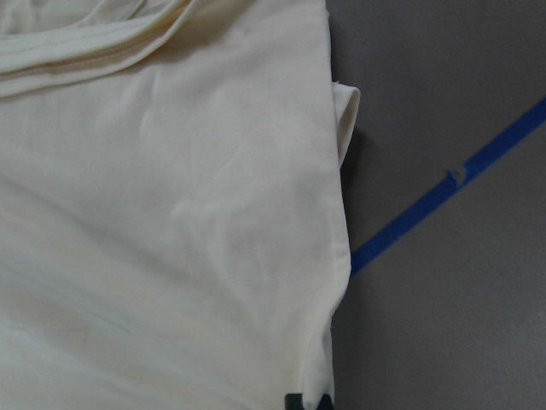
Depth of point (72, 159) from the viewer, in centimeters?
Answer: 24.3 cm
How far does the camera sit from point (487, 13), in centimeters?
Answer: 21.5 cm
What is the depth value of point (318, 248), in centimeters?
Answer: 21.1 cm
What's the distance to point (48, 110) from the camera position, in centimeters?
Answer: 24.8 cm
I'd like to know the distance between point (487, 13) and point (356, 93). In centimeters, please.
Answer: 8.3 cm
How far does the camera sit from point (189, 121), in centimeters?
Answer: 23.6 cm
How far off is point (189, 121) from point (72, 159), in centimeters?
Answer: 7.7 cm
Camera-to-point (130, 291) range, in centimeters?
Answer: 22.4 cm
